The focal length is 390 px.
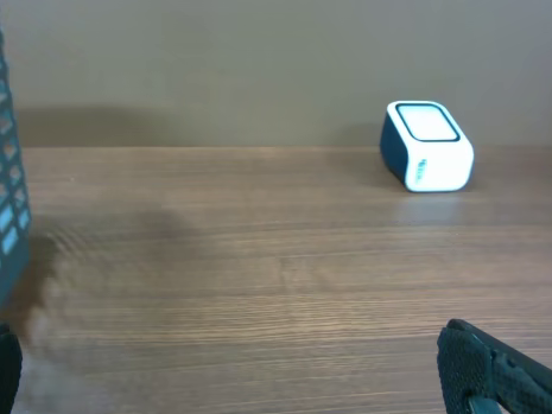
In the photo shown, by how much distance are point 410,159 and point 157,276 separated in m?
0.348

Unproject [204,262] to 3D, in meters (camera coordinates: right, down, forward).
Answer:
(-0.072, 0.056, 0.381)

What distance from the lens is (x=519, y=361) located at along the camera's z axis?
7.5 centimetres

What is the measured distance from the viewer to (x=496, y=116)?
0.678 metres

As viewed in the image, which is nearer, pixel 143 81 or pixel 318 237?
pixel 318 237

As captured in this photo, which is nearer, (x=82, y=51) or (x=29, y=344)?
(x=29, y=344)

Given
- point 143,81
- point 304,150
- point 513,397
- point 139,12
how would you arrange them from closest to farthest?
point 513,397, point 139,12, point 143,81, point 304,150

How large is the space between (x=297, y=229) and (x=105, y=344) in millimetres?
235

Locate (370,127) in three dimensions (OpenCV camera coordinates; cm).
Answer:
(15.5, -13.1, 65.4)

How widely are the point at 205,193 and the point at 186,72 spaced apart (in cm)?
19.8

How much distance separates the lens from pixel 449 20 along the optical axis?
22.82 inches

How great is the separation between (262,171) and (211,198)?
0.106 metres

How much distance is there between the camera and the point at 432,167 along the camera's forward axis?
1.699 feet

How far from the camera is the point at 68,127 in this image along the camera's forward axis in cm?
57.7

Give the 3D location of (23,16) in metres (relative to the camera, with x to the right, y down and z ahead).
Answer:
(-0.341, -0.259, 0.485)

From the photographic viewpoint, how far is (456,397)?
0.086m

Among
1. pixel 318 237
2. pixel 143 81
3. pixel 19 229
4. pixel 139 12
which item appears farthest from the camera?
pixel 143 81

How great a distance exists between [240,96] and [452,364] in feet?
1.817

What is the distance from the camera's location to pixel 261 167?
56.7 centimetres

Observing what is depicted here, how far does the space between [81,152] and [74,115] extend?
5.7 cm

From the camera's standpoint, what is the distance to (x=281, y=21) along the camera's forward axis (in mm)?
544

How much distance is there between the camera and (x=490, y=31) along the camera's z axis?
0.598 metres

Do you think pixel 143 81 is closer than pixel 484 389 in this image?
No
